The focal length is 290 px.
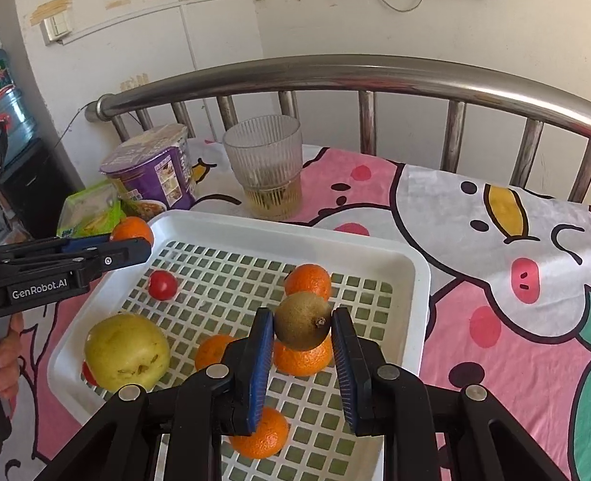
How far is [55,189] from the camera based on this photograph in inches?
28.83

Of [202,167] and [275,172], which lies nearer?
[275,172]

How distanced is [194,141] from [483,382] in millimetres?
585

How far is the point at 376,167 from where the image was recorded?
400 mm

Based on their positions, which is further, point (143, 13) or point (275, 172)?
point (143, 13)

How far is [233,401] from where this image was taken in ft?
0.23

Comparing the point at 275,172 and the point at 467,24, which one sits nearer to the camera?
the point at 275,172

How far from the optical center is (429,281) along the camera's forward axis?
0.22m

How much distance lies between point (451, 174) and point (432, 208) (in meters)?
0.08

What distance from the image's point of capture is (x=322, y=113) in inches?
59.96

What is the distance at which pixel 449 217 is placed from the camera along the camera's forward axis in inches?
12.45

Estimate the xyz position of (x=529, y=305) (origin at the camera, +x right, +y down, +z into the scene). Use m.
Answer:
(0.230, 0.063, 0.215)

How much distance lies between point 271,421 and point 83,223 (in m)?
0.35

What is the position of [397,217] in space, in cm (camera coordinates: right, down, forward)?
(12.0, -2.7, 32.9)

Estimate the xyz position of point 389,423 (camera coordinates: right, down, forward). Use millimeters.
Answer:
(25, 50, 65)

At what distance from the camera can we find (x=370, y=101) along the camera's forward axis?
1.358ft

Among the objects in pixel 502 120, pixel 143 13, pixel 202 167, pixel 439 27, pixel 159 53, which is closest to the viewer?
pixel 202 167

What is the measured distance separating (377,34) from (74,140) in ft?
4.39

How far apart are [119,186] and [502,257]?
0.46m

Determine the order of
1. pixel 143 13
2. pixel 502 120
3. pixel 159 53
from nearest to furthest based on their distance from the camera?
pixel 143 13
pixel 159 53
pixel 502 120

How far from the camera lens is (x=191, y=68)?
3.381 ft

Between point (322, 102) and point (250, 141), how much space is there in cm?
131.6

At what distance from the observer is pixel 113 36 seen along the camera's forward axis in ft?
2.15
